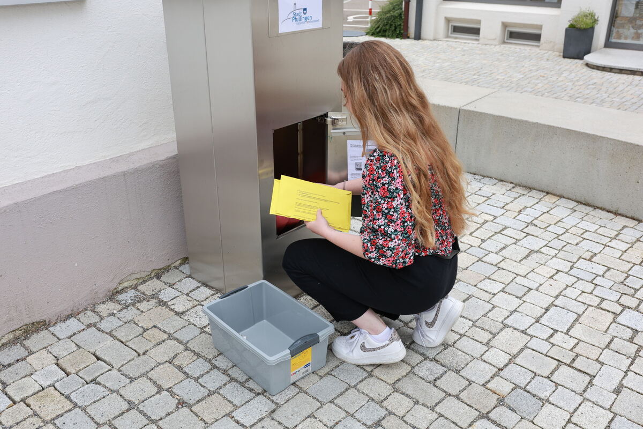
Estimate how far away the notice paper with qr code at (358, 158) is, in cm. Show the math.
Opposite edges: (360, 140), (360, 178)
True size ≈ 21.1 cm
Apparent size = 178 - 140 = 38 px
Focal length ≈ 590 px
Depth = focal length × true size / apparent size = 590 × 21.1 / 38 = 327.6 cm
